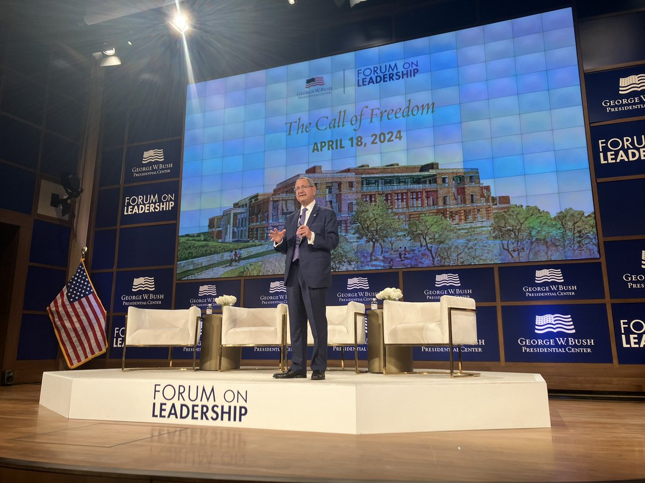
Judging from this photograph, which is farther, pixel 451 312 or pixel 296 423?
pixel 451 312

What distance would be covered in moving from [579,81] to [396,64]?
2.46 metres

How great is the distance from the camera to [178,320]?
17.6 ft

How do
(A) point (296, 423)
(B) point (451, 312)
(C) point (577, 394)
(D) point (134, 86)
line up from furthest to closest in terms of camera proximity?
(D) point (134, 86)
(C) point (577, 394)
(B) point (451, 312)
(A) point (296, 423)

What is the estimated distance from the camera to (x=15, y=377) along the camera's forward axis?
7.16 m

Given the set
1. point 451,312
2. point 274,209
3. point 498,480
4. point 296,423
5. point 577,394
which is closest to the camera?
point 498,480

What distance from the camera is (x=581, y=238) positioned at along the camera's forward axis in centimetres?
598

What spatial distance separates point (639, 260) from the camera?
5758 mm

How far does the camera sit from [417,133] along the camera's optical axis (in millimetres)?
6945

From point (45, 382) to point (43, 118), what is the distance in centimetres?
518

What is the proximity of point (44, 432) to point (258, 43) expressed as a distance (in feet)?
22.6

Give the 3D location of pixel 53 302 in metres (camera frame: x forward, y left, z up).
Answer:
(7.50, 4.10, -0.94)

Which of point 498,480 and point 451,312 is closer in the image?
point 498,480

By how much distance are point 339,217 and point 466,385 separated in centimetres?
412

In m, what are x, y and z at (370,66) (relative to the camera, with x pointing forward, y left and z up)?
(7.40, -0.71, 2.63)

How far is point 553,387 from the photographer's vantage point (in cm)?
580

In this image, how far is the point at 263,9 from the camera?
7914 mm

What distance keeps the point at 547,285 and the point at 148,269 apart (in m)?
5.93

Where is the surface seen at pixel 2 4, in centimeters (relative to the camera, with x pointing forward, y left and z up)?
(726, 471, 350)

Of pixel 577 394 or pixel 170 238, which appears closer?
pixel 577 394

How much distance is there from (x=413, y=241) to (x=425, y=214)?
15.8 inches

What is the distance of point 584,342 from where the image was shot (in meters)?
5.80

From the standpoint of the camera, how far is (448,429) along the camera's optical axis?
10.4ft
